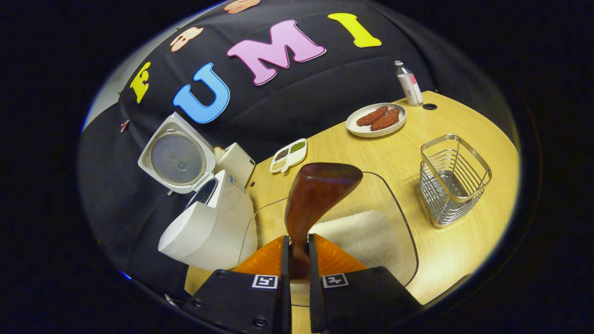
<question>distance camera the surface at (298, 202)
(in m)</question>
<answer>I'd estimate 0.095 m.</answer>
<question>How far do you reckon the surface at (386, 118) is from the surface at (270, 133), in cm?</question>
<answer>It comes to 52.6 cm.</answer>
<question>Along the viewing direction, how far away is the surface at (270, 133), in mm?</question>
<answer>Roughly 706 mm.</answer>
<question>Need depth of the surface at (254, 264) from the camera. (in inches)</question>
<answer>I'd say 3.2 in.</answer>
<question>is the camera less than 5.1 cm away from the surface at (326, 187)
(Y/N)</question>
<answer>N</answer>
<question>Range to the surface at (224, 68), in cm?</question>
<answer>Somewhere near 47.5 cm.</answer>
